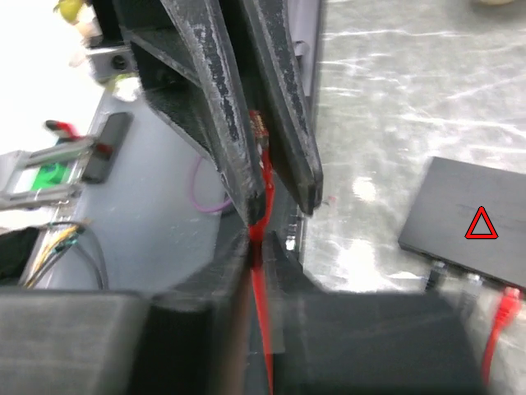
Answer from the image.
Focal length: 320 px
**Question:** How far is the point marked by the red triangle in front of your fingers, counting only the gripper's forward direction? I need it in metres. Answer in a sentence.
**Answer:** The approach-axis offset between the TCP and the point marked by the red triangle is 0.087 metres.

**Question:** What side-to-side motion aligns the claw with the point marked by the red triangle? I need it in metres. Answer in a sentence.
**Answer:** For the fingers to line up with the point marked by the red triangle, the hand should shift 0.196 metres to the right.

